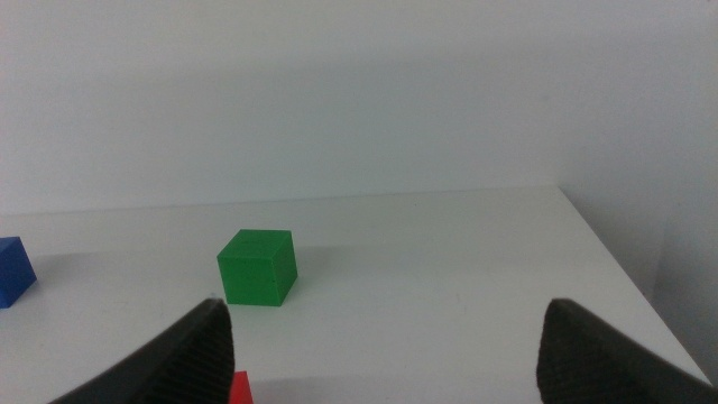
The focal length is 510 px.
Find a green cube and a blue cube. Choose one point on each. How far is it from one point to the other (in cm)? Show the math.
Green cube: pixel (258, 267), depth ≈ 44.4 cm
Blue cube: pixel (11, 271), depth ≈ 49.3 cm
Gap across the image ≈ 24.9 cm
Depth gap = 49.3 − 44.4 = 4.9 cm
Straight-line distance = √(gap across the image² + depth gap²) = √(24.9² + 4.9²) = 25.4 cm
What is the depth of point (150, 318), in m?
0.441
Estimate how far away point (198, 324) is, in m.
0.099
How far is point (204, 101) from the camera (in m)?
0.608
